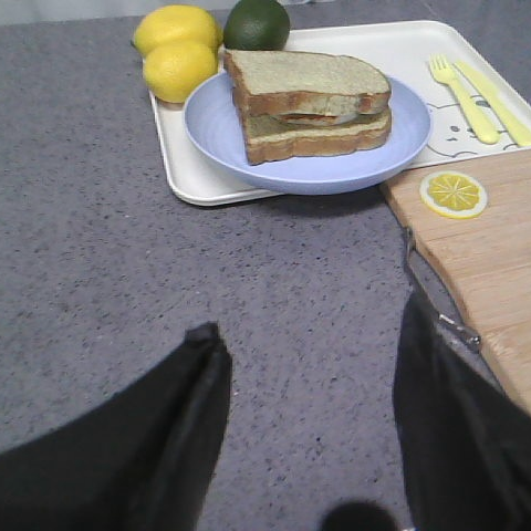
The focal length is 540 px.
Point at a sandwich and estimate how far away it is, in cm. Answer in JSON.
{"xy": [309, 102], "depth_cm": 44.8}
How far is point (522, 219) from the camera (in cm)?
44.7
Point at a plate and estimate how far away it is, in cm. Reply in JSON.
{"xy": [218, 133], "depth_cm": 50.8}
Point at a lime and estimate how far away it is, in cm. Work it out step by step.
Pixel: (257, 22)
Edges: (226, 25), (290, 25)
Apparent span = 290 - 226 = 64 px
Physical span ~ 6.8 cm
Depth = focal length * physical span / apparent span = 540 * 6.8 / 64 = 57.4 cm
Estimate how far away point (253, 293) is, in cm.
39.9
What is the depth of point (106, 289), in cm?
39.3
